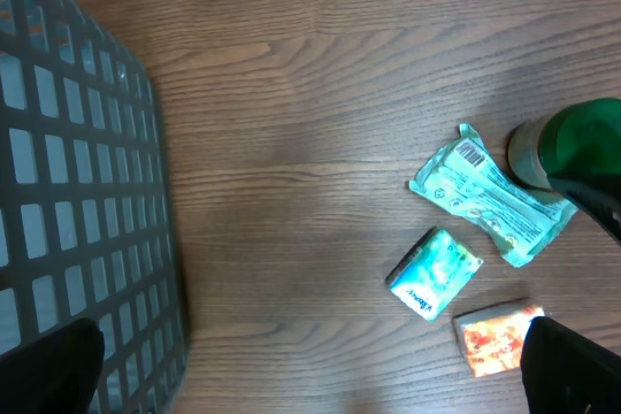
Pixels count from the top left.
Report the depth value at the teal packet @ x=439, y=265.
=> Depth: 338 mm.
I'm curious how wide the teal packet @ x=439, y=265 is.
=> The teal packet @ x=439, y=265: about 73 mm.
